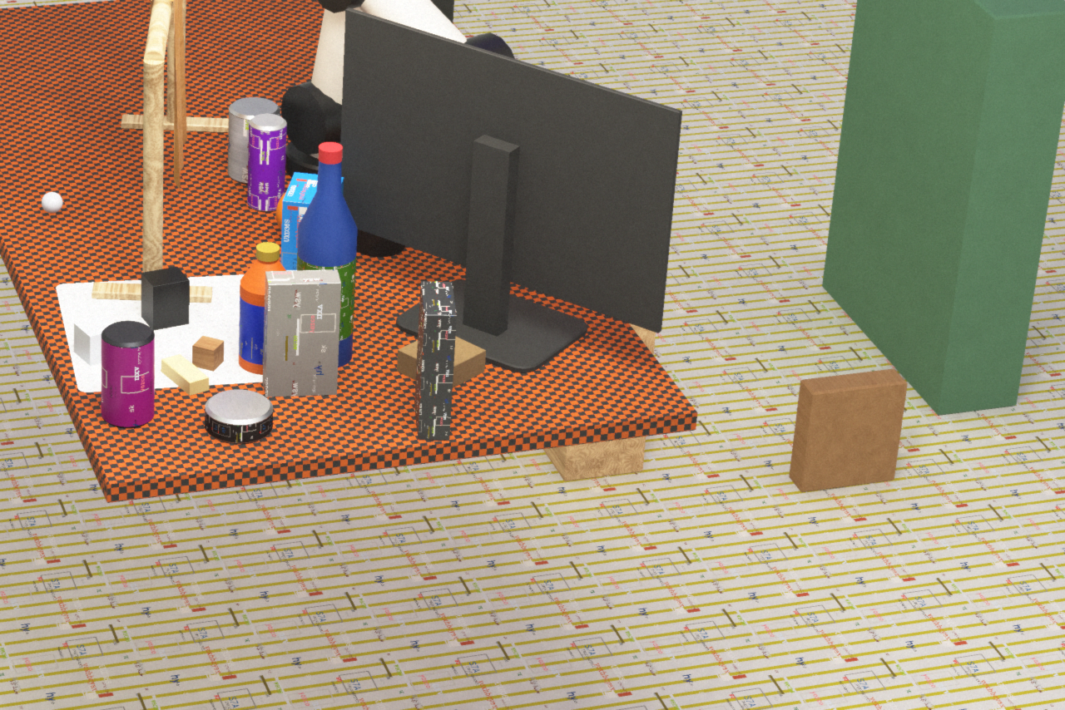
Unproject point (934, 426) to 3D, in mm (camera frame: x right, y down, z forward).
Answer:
(737, 130, 5716)

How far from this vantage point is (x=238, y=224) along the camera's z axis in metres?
4.406

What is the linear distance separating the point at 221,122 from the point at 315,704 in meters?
0.912

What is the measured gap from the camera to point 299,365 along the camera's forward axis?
13.019 ft

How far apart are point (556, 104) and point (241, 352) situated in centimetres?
51.8

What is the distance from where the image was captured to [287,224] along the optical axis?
4.144 metres

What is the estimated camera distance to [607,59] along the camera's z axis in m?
7.105

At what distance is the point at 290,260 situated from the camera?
417.0 centimetres

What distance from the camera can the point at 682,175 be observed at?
6591 mm

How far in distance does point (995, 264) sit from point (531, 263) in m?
1.738

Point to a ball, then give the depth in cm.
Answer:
(52, 202), 438.2 cm

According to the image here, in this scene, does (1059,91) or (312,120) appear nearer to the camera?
(312,120)

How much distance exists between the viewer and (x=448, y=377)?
3.871 meters

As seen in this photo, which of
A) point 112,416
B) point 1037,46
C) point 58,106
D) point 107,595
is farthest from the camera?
point 1037,46

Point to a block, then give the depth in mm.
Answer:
[185, 374], 3979 mm

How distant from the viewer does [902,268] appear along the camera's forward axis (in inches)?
229.08

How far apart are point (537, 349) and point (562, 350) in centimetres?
3.5

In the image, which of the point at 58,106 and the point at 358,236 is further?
the point at 58,106

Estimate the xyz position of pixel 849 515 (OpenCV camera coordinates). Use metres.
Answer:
(0.552, 0.278, 5.422)
